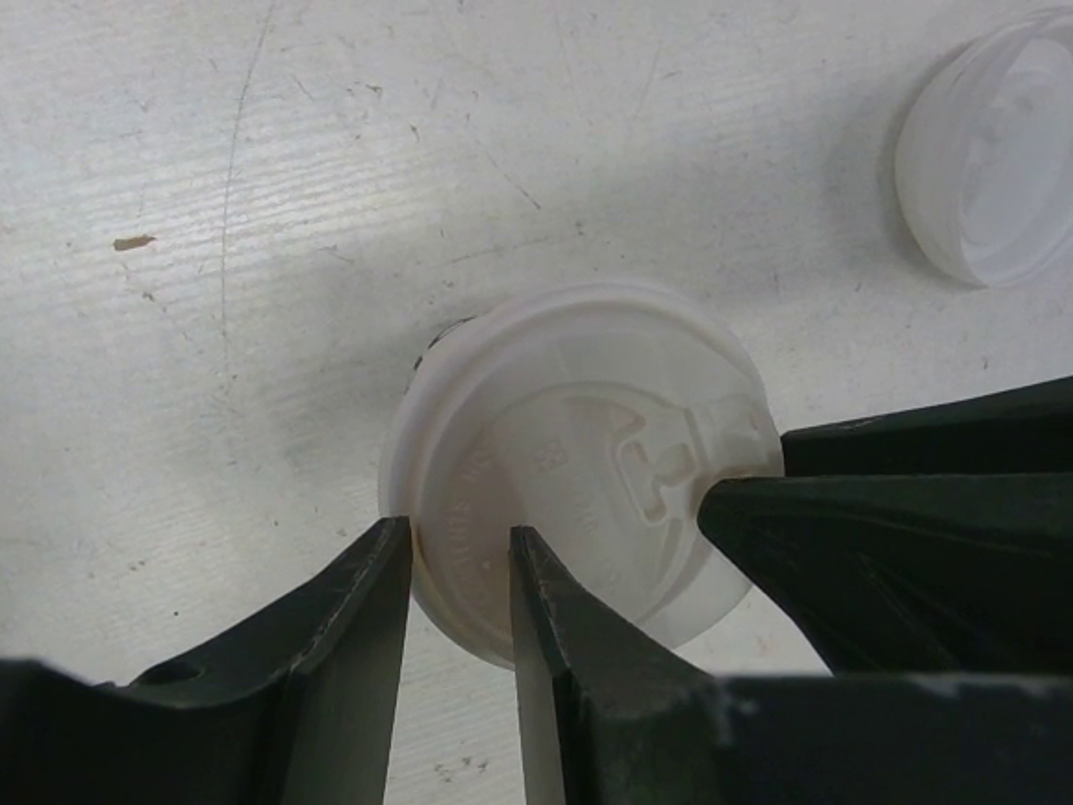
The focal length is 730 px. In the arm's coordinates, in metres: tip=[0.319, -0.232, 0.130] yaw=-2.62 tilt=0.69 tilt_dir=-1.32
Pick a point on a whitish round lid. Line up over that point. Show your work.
Whitish round lid: at (990, 138)
Spot straight below the gripper: (457, 537)
Offset right in the image ≈ 0.205 m
Offset up in the image ≈ 0.102 m
Image right, in the arm's axes = (cos(yaw), sin(yaw)) = (cos(-2.62), sin(-2.62)) = (-0.867, -0.498)
Image up, in the arm's axes = (-sin(yaw), cos(yaw)) = (0.498, -0.867)
Move = offset right × image right + offset up × image up = 0.205 × (-0.867, -0.498) + 0.102 × (0.498, -0.867) = (-0.127, -0.191) m
Goal = tip + move = (0.319, -0.232) + (-0.127, -0.191) = (0.192, -0.423) m
Length of the move = √((-0.127)² + (-0.191)²) = 0.229 m
Lined up to begin with (within 0.02 m)? 0.229 ≥ 0.02, so no
